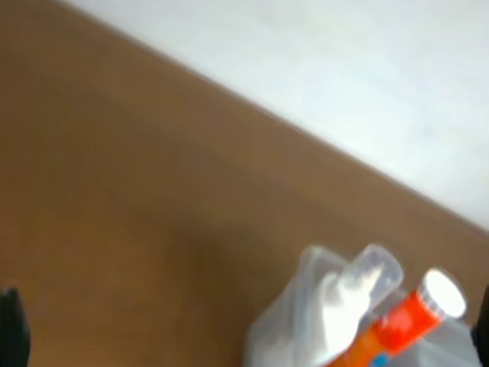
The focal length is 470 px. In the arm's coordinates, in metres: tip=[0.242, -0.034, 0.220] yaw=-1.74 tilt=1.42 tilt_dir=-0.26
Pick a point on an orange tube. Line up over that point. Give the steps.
Orange tube: pixel (392, 327)
Going straight down, the gripper lands: below the picture
Offset right in the picture ≈ 0.203 m
Offset up in the picture ≈ 0.139 m
Picture right, in the arm's axes = (cos(yaw), sin(yaw)) = (cos(-1.74), sin(-1.74)) = (-0.168, -0.986)
Picture up, in the arm's axes = (-sin(yaw), cos(yaw)) = (0.986, -0.168)
Move = offset right × picture right + offset up × picture up = 0.203 × (-0.168, -0.986) + 0.139 × (0.986, -0.168) = (0.103, -0.224) m
Target = tip + move = (0.242, -0.034) + (0.103, -0.224) = (0.345, -0.258) m
Distance to move = √(0.103² + (-0.224)²) = 0.247 m
Lined up already (within 0.02 m)? 0.247 ≥ 0.02, so no
